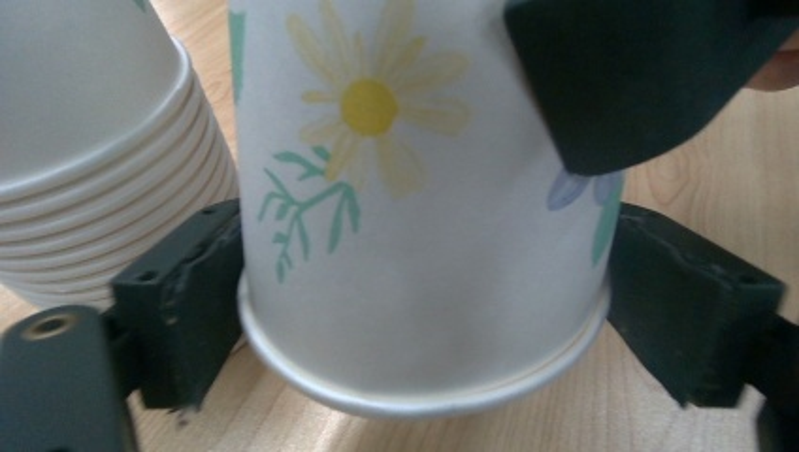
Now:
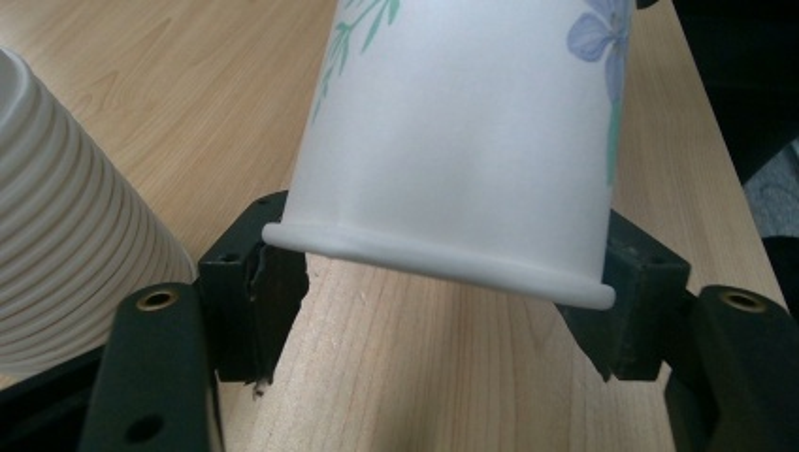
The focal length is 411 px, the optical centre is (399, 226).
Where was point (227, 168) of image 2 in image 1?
hidden
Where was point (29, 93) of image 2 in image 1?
[185, 86]
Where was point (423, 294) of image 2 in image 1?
hidden
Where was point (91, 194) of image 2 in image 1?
[210, 192]
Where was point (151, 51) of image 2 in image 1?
hidden
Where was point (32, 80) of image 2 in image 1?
[190, 73]
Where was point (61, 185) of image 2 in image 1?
[188, 180]
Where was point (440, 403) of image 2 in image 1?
out of view
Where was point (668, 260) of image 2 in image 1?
on the gripper
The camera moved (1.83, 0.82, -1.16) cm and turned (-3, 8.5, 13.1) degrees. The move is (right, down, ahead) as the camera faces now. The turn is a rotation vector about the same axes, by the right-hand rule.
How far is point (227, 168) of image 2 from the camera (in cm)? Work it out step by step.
Match in image 1: hidden, so can't triangulate
Estimated depth ≈ 22.2 cm
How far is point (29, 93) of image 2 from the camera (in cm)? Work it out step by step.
Match in image 1: (185, 86)
Lens distortion: small
Corrected for the turn = (185, 86) rotated by (3, -8.5, -13.1) degrees = (63, 112)
Disparity in x = 63 − 29 = 34 px
Pixels from centre = 63 − 399 = -336 px
Depth = (focal length × move right − pixels from centre × move ahead) ÷ disparity = (411 × 1.83 − (-336) × (-1.16)) ÷ 34 = (752.13 − 389.76) ÷ 34 = 362.37 ÷ 34 = 10.7 cm
